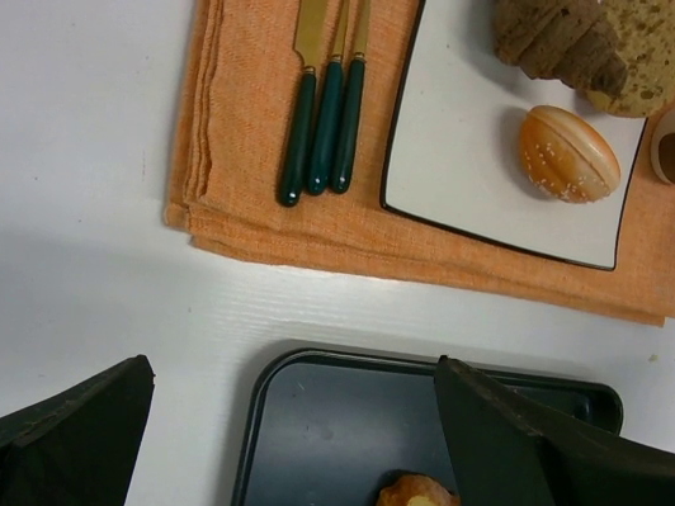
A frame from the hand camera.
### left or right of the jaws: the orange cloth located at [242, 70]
left

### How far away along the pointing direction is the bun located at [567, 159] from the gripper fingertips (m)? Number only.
0.202

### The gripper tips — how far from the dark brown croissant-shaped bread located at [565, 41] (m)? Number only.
0.272

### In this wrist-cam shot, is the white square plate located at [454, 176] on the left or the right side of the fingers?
right

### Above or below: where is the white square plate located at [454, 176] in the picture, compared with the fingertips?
above

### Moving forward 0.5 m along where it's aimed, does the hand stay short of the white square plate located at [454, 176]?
nope

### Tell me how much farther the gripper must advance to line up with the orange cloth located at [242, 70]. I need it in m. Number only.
0.207

